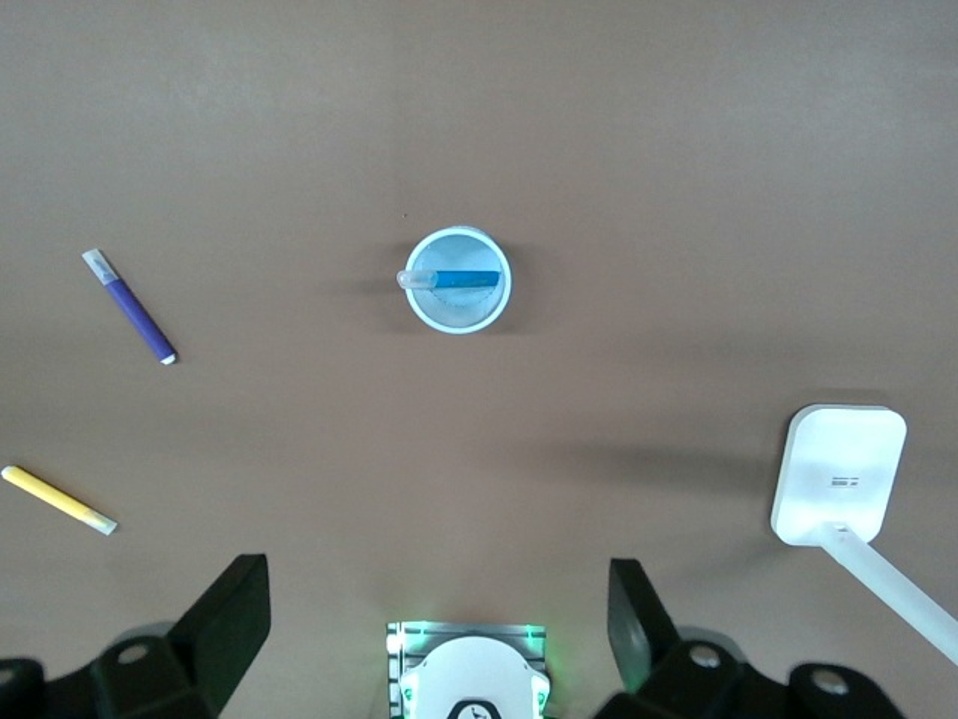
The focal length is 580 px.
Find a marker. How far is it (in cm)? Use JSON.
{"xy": [95, 258], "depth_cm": 57.6}
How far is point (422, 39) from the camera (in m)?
0.522
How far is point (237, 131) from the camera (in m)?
0.546
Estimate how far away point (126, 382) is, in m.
0.620
